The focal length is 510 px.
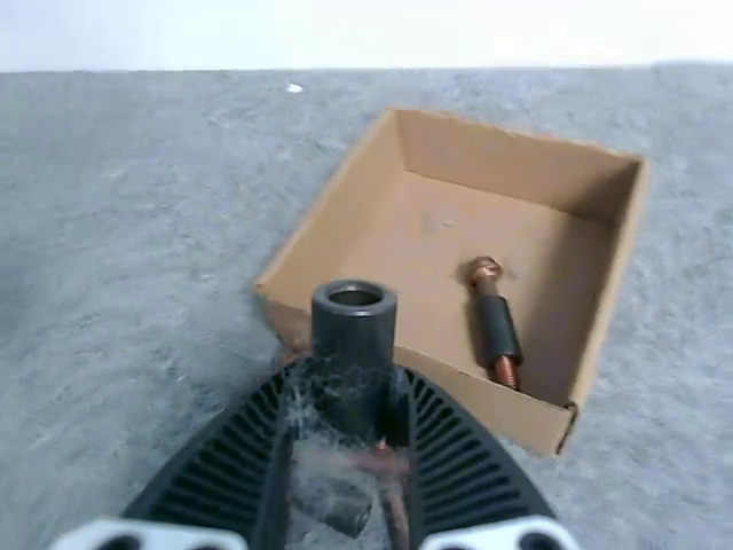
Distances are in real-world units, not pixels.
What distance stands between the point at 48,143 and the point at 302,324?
0.33 meters

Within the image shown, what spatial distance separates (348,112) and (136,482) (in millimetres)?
296

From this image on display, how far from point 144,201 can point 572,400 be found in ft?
1.02

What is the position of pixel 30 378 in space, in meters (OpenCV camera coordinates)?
(-0.191, 0.056, 0.283)

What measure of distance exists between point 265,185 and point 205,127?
0.312 feet

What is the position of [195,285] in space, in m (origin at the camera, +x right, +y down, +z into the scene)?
(-0.112, 0.006, 0.314)

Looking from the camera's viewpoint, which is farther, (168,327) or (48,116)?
(48,116)

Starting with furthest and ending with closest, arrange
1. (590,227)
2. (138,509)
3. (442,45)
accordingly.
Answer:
(442,45)
(590,227)
(138,509)

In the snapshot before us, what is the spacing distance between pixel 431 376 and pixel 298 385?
12.1 centimetres

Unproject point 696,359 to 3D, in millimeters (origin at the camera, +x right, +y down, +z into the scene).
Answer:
(155, 41, 253)

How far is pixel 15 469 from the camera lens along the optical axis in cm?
25.1

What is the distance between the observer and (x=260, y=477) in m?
0.09

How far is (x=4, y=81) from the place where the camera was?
50.3 centimetres

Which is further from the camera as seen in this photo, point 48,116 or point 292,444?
point 48,116

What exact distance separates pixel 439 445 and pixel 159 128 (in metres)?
0.41

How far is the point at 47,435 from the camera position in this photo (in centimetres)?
26.0

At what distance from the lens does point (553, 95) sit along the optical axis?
15.62 inches

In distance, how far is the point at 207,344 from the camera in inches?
11.27

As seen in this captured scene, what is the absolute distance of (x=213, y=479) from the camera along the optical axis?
0.09m

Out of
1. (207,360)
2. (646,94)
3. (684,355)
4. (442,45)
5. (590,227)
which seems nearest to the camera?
(684,355)

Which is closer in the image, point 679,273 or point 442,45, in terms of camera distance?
point 679,273

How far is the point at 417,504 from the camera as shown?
8.4 cm

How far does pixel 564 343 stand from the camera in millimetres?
262
